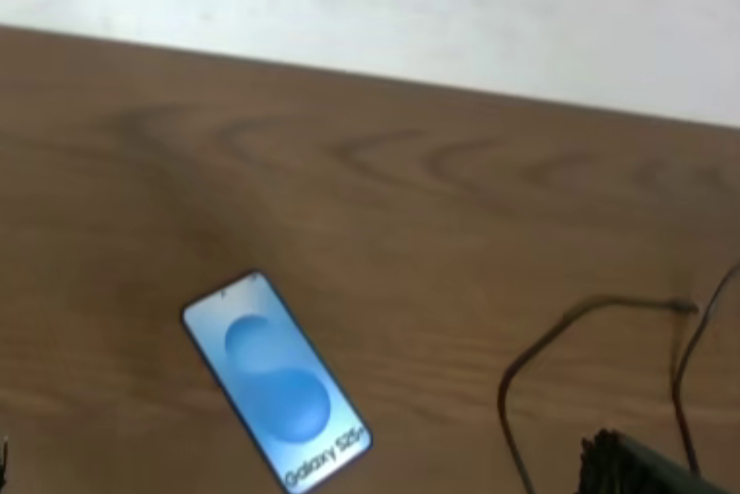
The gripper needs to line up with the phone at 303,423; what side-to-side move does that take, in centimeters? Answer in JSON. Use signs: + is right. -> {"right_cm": 1.1}
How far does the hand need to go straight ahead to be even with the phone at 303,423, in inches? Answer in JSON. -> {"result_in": 10.7}
